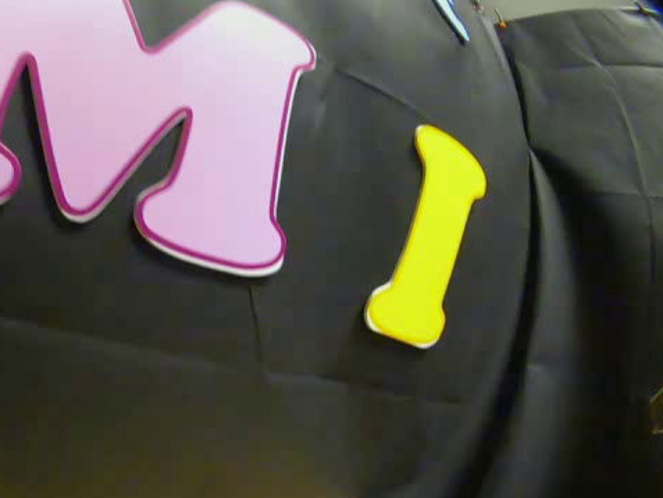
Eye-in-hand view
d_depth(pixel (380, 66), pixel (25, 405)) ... 0.300 m
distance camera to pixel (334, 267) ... 0.477 m
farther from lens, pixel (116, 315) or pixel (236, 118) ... pixel (236, 118)
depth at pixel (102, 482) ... 0.300 m
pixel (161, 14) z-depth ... 0.348 m
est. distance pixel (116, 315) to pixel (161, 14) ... 0.318 m
